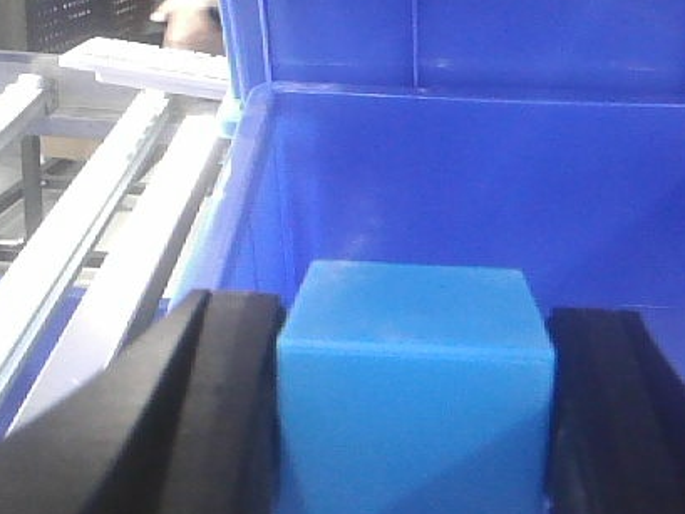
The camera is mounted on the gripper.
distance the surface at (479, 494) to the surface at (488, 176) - 46 cm.
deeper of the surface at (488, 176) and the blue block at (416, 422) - The surface at (488, 176).
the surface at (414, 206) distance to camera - 57 cm.
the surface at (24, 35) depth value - 206 cm.
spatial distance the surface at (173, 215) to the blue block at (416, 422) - 61 cm.
